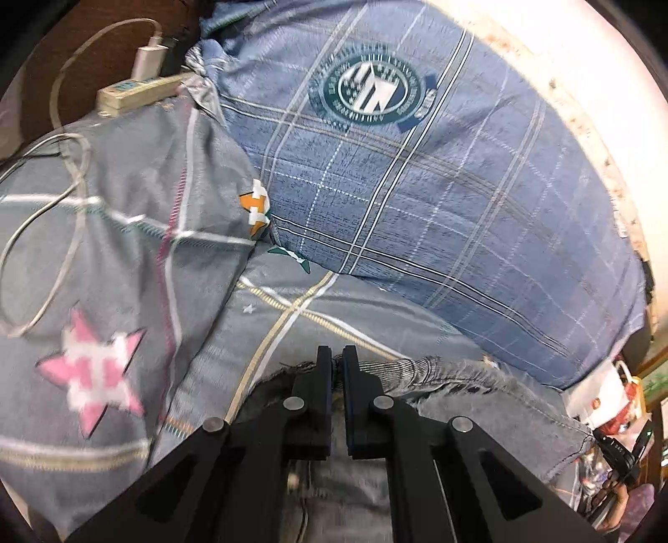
Say the depth of the spot at pixel [549, 350]. A rough figure will do. Answer: 42 centimetres
From where this photo was taken, how far away is the spot at pixel [246, 179]? A rough figure will do. Answer: 29 centimetres
In the actual world, the spot at pixel [290, 357] is how far from the spot at pixel [361, 178]? A rough figure will do. Answer: 24 centimetres
Using depth, how far is the spot at pixel [337, 77] from the spot at pixel [246, 179]? A rough figure will do. Answer: 18 centimetres
